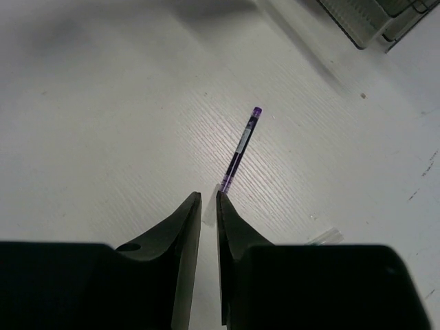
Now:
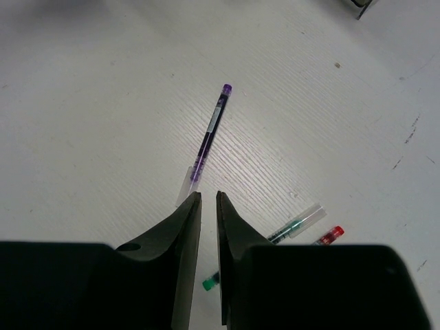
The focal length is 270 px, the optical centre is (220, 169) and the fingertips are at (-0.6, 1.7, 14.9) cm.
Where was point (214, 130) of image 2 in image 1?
[243, 151]
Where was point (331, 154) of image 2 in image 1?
[352, 181]
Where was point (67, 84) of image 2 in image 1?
[103, 95]
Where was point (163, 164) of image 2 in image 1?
[191, 180]
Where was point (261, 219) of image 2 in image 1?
[282, 239]
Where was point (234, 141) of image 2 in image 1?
[261, 162]
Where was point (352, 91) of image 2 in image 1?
[375, 121]
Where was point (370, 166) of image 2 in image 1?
[388, 196]
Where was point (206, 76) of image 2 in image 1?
[238, 98]
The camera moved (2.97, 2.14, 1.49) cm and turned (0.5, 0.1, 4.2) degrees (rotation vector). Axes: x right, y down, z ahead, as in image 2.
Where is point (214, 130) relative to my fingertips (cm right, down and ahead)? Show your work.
Match in image 1: (243, 151)
Lens distortion: small
Corrected for the turn = (243, 151) rotated by (-0.5, -0.1, -4.2) degrees = (241, 152)
Parallax in x = 241 - 214 = 27 px
Pixels from centre = 241 - 220 = 21 px
Depth = (focal length * move right - pixels from centre * move ahead) / parallax = (270 * 2.97 - 21 * 1.49) / 27 = (801.9 - 31.29) / 27 = 770.61 / 27 = 28.5 cm
Right of the camera = (x - centre x) * depth / focal length = (214 - 220) * 28.5 / 270 = -0.6 cm
Down from the camera = (y - centre y) * depth / focal length = (130 - 169) * 28.5 / 270 = -4.1 cm
From the fingertips = (right, down, depth) - fingertips = (-0.6, -4.1, 28.5) - (-0.6, 1.7, 14.9) = (0.0, -5.8, 13.6) cm
Between the fingers? no
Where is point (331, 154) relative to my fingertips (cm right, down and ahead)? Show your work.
Match in image 1: (352, 181)
Lens distortion: small
Corrected for the turn = (352, 181) rotated by (-0.5, -0.1, -4.2) degrees = (352, 174)
Parallax in x = 352 - 331 = 21 px
Pixels from centre = 352 - 220 = 132 px
Depth = (focal length * move right - pixels from centre * move ahead) / parallax = (270 * 2.97 - 132 * 1.49) / 21 = (801.9 - 196.68) / 21 = 605.22 / 21 = 28.8 cm
Right of the camera ≈ 12.0 cm
Down from the camera ≈ -1.6 cm
From the fingertips = (right, down, depth) - fingertips = (12.0, -1.6, 28.8) - (-0.6, 1.7, 14.9) = (12.6, -3.3, 13.9) cm
Between the fingers? no
